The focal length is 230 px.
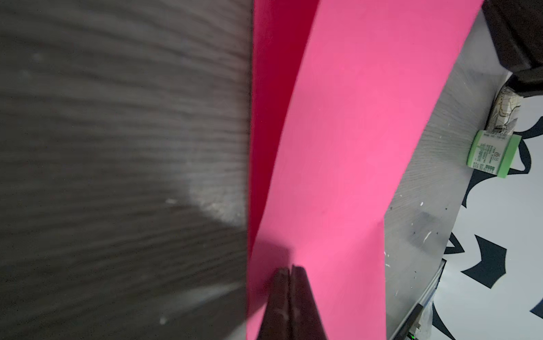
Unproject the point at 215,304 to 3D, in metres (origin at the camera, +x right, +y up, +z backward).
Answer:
(-0.021, -0.047, -0.092)

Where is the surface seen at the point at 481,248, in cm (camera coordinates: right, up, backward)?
(53.7, -18.6, -56.7)

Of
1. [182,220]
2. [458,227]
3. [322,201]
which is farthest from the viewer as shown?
[458,227]

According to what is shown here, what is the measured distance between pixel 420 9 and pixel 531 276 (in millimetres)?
753

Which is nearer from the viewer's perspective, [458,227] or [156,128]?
[156,128]

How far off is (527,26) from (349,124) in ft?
0.426

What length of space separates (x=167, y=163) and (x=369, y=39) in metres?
0.065

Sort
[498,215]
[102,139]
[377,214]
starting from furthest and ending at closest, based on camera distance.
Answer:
[498,215]
[377,214]
[102,139]

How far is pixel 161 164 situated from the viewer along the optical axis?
0.190ft

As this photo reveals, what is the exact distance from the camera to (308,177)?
8.5 cm

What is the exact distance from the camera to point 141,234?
6.3 centimetres

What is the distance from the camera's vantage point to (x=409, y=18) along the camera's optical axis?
70mm

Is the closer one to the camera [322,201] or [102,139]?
[102,139]

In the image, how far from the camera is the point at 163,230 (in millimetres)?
67

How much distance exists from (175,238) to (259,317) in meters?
0.064

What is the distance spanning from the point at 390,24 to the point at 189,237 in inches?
3.46

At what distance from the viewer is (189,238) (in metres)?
0.074

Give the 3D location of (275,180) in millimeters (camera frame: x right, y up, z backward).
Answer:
(2, -3, -77)

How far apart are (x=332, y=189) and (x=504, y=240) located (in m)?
0.709

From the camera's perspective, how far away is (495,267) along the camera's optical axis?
55.2cm

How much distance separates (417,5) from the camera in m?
0.070

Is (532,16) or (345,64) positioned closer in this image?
(345,64)

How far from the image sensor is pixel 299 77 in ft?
0.195
